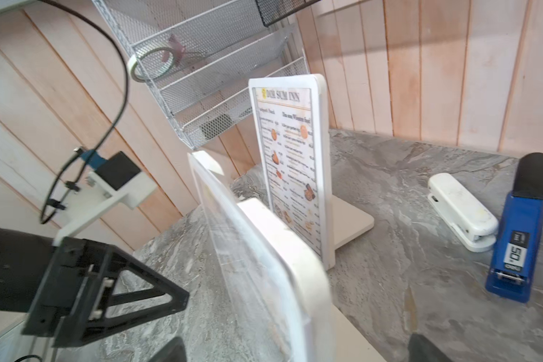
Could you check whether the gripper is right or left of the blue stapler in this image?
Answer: left
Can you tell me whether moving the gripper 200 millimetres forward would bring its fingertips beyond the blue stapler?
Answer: yes
